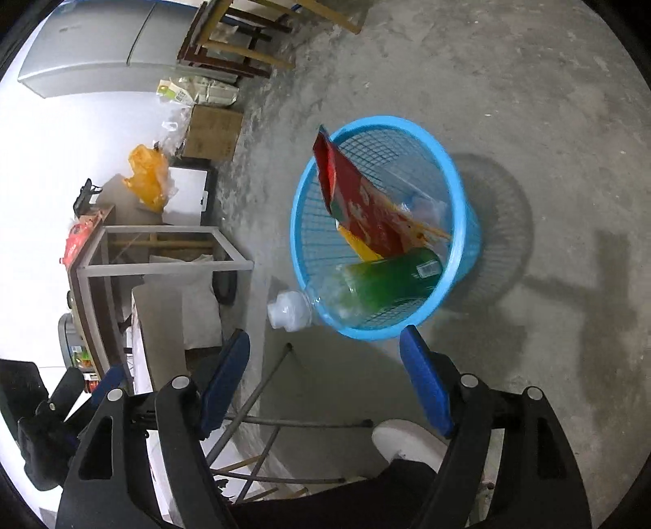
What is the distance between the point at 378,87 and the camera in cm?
45.3

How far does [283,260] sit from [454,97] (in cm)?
64.7

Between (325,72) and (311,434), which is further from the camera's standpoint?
(311,434)

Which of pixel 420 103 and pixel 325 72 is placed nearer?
pixel 420 103

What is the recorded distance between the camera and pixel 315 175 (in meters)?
0.325

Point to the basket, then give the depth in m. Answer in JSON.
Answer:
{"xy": [455, 179], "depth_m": 0.161}

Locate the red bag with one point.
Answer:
(358, 203)

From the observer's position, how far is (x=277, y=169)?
0.799 metres

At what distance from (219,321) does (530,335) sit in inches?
57.20

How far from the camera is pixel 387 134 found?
0.779ft

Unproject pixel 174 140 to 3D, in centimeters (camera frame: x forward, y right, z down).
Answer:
(101.3, -76.9, -67.2)

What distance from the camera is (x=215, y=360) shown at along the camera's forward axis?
8.8cm

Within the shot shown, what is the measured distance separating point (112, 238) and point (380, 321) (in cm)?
166.0

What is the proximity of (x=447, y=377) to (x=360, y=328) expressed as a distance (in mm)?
190

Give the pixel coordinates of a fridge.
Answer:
[94, 49]

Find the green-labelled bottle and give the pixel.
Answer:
[390, 277]

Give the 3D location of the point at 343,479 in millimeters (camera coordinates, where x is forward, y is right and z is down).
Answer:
(593, 69, 678)

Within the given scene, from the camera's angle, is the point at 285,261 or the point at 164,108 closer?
the point at 285,261

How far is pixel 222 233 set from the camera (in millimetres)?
1277

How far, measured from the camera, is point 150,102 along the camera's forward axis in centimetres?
124.1

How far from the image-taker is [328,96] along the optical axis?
22.95 inches
